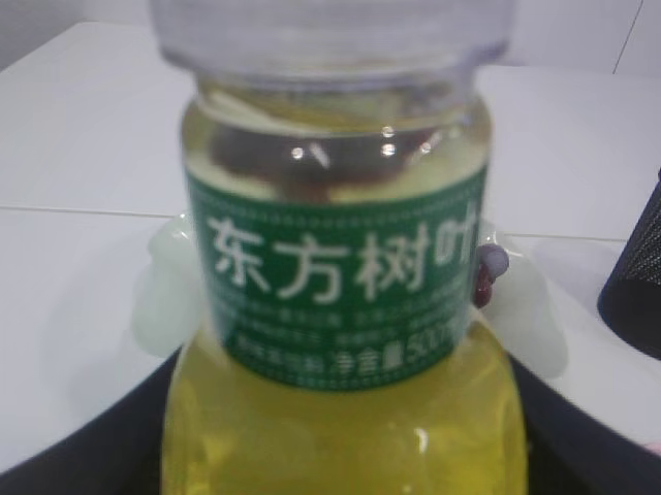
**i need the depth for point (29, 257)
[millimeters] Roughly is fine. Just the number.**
335

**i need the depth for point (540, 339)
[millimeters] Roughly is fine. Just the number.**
326

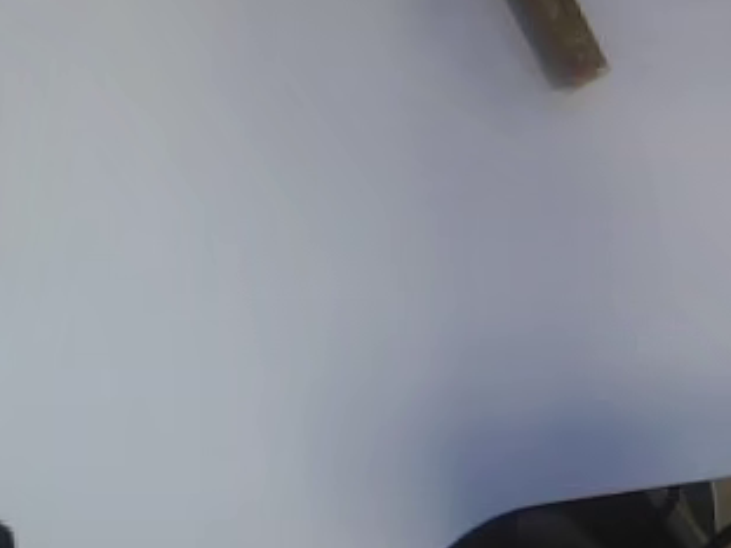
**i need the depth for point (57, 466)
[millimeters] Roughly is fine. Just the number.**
325

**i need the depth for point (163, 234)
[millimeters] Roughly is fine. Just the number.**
328

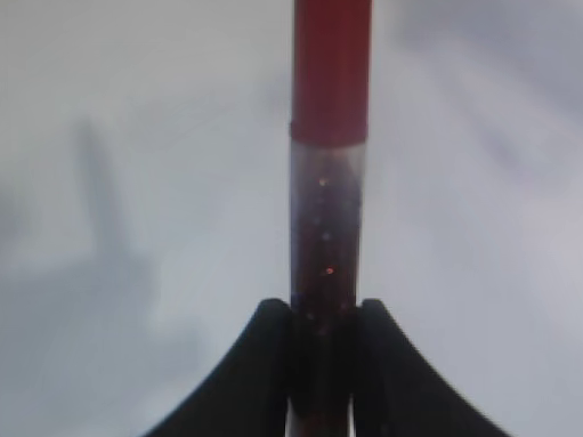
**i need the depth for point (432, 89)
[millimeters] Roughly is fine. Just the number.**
340

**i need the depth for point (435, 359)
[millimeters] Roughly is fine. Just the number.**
306

